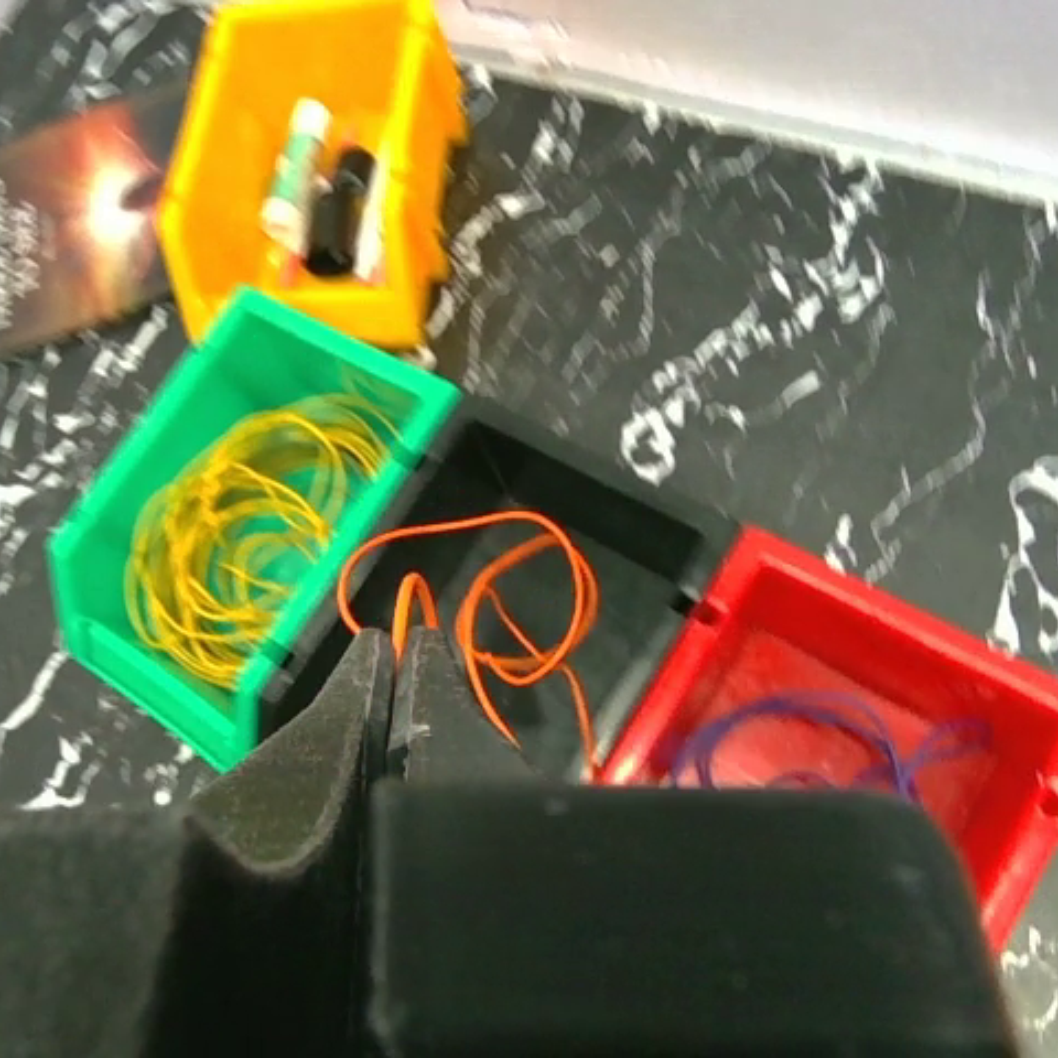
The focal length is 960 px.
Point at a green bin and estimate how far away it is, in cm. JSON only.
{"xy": [270, 362], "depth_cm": 43.7}
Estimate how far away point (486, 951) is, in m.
0.03
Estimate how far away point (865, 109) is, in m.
0.45
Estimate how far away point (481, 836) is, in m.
0.03
